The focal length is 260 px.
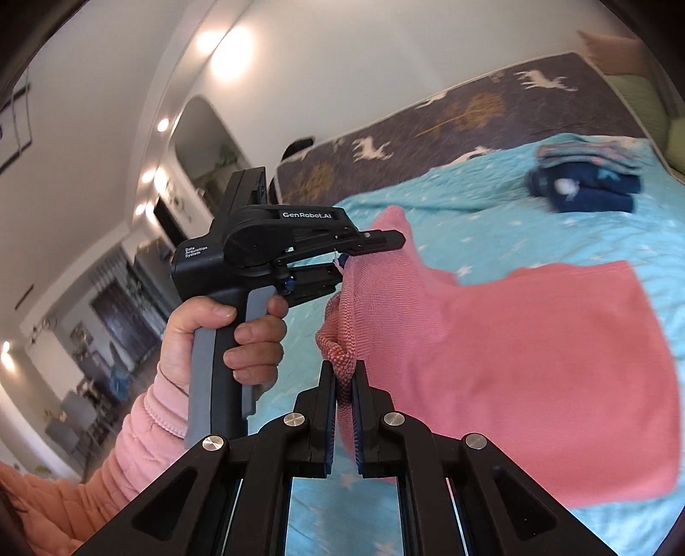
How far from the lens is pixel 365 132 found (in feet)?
3.85

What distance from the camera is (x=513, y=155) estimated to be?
632 millimetres

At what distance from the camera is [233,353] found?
150 millimetres

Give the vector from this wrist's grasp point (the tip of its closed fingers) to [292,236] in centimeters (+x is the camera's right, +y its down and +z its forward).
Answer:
(-3.4, -7.7, 3.1)

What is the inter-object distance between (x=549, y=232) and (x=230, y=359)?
44.5cm

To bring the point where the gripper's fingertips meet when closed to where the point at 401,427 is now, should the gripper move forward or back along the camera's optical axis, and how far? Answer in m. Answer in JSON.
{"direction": "back", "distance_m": 0.056}

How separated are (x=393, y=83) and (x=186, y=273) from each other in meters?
1.45

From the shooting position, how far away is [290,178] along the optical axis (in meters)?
1.41

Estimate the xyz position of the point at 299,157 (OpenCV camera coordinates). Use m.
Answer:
(-0.266, -0.831, 1.360)

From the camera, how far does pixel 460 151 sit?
0.83m

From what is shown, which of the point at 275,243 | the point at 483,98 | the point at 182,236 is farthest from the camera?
the point at 182,236

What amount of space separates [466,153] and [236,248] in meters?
0.95

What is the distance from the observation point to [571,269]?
220 mm

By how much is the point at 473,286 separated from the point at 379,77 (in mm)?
1350

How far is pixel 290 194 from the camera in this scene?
143.8cm

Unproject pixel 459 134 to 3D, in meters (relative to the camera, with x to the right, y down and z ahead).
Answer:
(0.458, -0.669, 0.835)

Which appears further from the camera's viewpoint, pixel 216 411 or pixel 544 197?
pixel 544 197

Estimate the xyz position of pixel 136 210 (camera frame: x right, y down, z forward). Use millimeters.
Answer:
(-3168, -1367, 2887)

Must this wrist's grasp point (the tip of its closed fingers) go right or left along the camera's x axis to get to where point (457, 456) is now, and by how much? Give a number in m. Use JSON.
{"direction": "right", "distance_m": 0.032}

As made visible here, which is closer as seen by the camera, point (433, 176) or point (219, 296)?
point (219, 296)

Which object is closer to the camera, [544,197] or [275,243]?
[275,243]

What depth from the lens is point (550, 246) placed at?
11.39 inches

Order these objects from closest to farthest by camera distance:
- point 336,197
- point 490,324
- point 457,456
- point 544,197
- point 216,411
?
1. point 457,456
2. point 216,411
3. point 490,324
4. point 544,197
5. point 336,197

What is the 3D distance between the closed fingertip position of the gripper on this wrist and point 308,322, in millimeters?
416

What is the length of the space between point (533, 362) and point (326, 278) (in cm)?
20.1

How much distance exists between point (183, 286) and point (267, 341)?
6.8 centimetres

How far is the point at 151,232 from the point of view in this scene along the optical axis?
11.132ft
